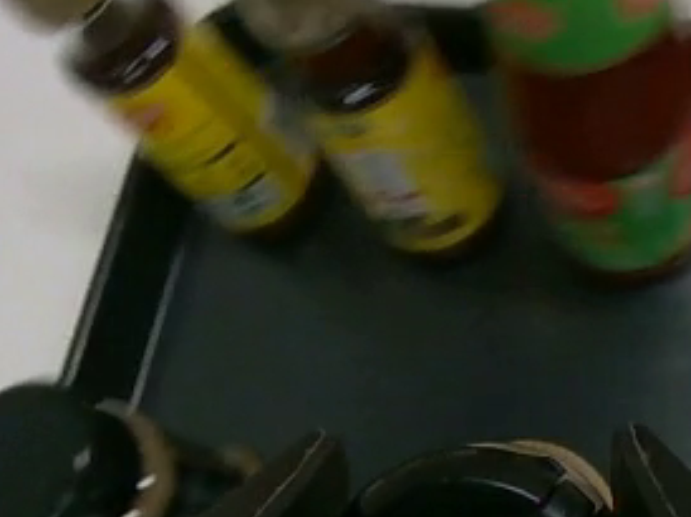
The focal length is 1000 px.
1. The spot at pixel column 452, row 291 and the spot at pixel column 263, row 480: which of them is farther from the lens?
the spot at pixel column 452, row 291
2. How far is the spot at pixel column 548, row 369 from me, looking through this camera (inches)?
12.6 in
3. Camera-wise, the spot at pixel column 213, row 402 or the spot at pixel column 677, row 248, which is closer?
the spot at pixel column 677, row 248
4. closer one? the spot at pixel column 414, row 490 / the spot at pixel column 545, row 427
the spot at pixel column 414, row 490
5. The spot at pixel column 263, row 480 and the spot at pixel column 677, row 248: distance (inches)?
8.3 in
